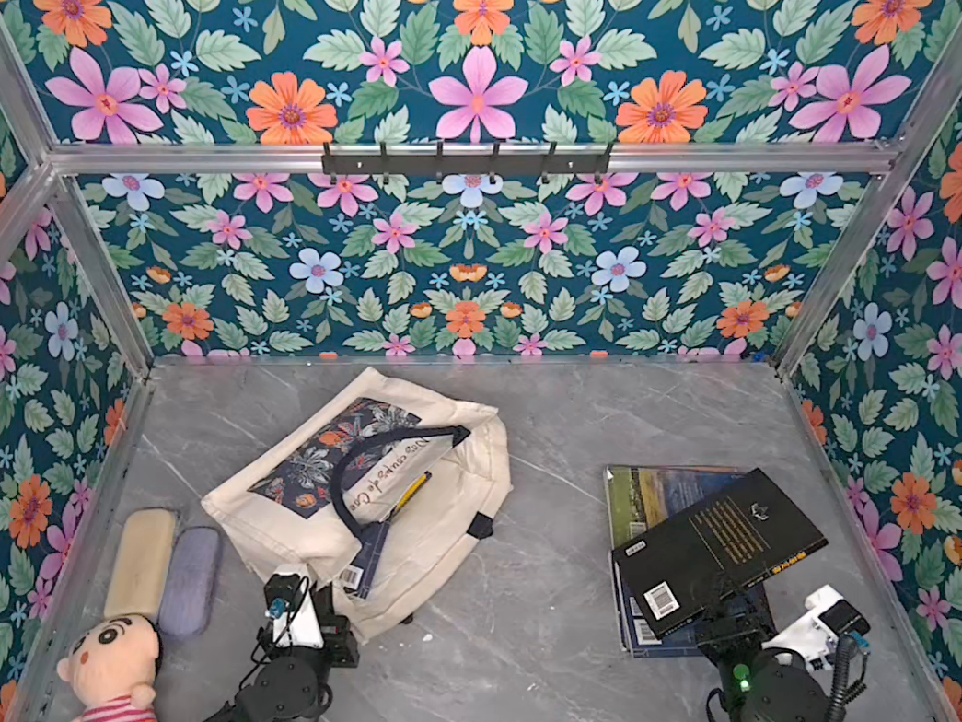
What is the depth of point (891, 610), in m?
0.983
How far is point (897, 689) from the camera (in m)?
0.866
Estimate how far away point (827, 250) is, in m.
1.090
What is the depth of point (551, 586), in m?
0.945
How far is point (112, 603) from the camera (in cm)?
89.0
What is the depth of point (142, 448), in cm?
111.0
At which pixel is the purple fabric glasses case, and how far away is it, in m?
(194, 556), 0.947 m
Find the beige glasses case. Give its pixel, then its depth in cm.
(137, 578), 91.3 cm
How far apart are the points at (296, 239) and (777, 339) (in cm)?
87.9
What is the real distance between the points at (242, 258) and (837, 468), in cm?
104.9
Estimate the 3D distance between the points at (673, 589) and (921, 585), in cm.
45.0
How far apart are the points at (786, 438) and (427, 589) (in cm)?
66.3
